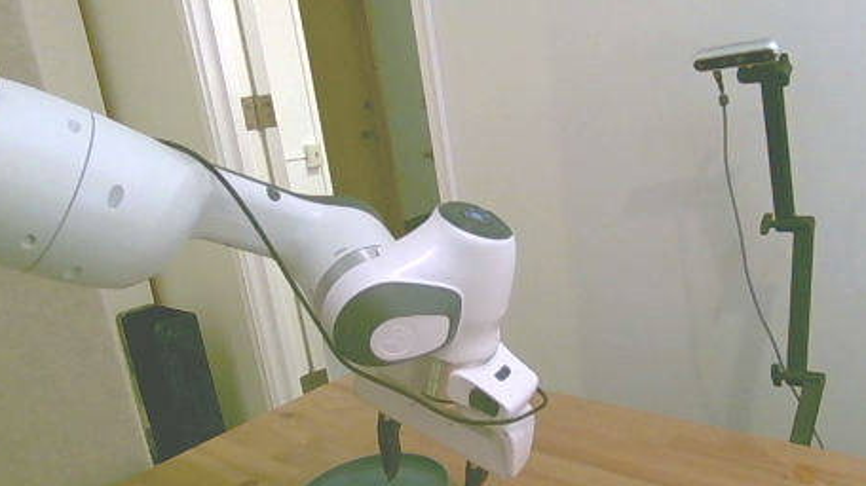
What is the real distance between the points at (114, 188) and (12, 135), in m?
0.058
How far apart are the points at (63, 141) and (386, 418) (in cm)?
45.3
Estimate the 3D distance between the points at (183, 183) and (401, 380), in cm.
33.4
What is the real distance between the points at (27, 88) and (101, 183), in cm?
6.8
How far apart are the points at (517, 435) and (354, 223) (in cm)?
24.7
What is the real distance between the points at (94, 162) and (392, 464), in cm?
48.5
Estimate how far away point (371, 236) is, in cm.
64.9
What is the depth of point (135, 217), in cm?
45.5
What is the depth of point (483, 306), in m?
0.654
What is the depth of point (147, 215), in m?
0.460
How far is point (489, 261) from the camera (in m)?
0.633
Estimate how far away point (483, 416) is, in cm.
70.3
